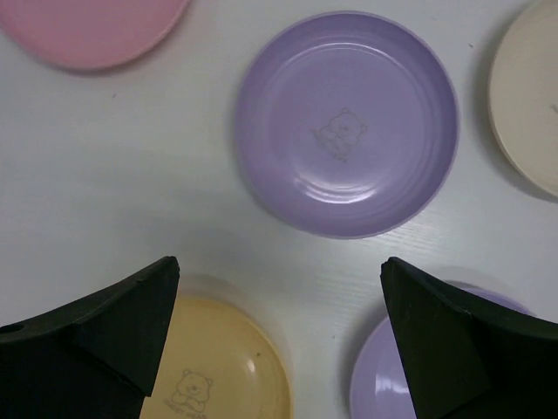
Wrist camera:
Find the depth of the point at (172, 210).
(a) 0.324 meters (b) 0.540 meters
(a)
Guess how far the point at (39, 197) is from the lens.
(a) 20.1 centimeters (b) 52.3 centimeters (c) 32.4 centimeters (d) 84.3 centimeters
(c)
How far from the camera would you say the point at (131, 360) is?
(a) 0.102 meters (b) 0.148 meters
(a)
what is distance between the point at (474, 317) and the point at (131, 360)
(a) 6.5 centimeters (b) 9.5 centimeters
(b)
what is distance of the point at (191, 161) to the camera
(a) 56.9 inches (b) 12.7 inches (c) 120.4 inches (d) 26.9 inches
(b)
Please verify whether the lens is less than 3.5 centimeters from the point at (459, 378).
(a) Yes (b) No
(b)
